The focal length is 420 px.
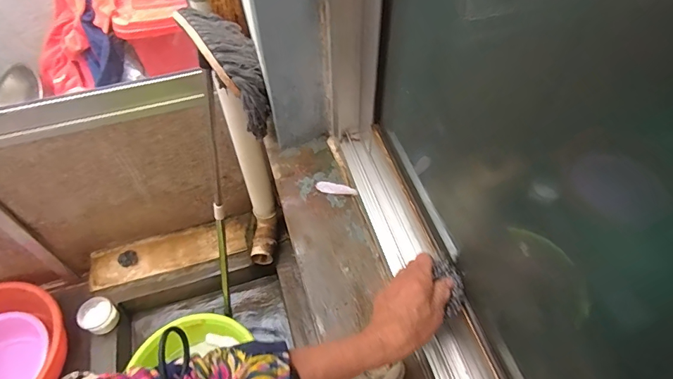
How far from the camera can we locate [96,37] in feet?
5.272

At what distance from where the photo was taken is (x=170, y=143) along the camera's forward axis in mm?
1213

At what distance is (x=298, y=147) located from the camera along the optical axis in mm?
772

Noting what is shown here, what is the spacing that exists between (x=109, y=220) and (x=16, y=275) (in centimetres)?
41.0

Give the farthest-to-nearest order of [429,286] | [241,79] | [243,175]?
[243,175] > [241,79] > [429,286]

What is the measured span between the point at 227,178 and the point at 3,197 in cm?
60.8

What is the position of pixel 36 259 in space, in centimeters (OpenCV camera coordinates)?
(-101.8, 23.7, 142.4)

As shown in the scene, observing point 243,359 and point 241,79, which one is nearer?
point 243,359

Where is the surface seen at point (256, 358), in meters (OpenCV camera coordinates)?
(-0.070, 0.149, 0.370)

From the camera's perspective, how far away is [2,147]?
1051 millimetres

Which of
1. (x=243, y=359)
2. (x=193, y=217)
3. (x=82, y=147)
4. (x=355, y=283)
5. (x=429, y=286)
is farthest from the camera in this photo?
(x=193, y=217)

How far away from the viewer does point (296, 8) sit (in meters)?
0.573

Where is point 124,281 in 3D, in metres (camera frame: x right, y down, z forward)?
(-0.709, 0.307, 1.404)

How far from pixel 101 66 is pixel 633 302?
1.896 meters

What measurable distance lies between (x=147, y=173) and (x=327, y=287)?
2.893 feet

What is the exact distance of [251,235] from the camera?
149.2 centimetres

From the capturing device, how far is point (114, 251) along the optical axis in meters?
1.472

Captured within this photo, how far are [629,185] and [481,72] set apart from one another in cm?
62.4

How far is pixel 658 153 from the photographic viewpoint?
1364 mm

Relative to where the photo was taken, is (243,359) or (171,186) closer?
(243,359)

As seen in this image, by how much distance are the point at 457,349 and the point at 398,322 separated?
0.466ft

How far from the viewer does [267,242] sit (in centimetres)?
140.2

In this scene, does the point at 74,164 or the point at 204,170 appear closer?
the point at 74,164
